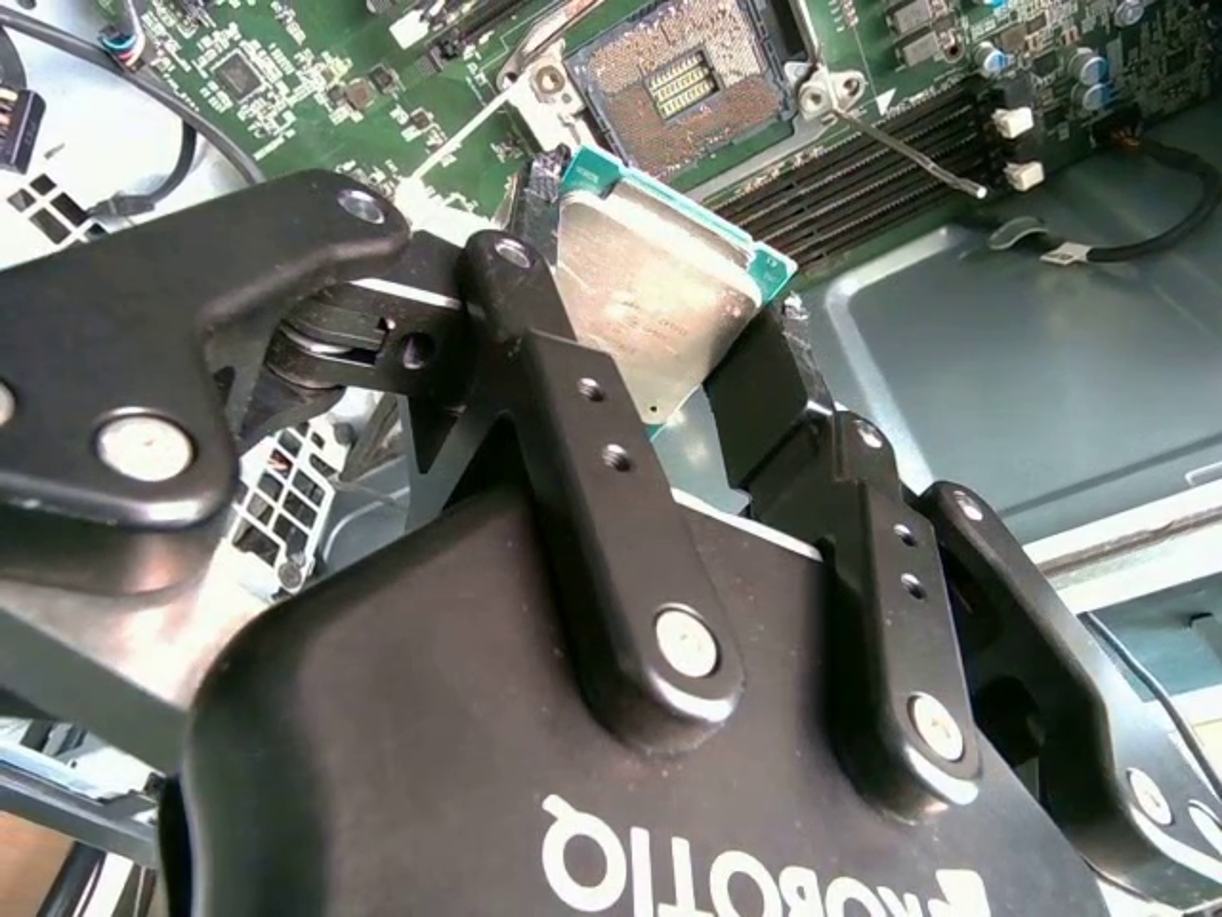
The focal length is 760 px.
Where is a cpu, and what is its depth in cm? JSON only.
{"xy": [659, 287], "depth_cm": 12.5}
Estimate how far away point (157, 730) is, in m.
0.055
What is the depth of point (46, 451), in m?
0.050
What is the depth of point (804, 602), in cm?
7.7
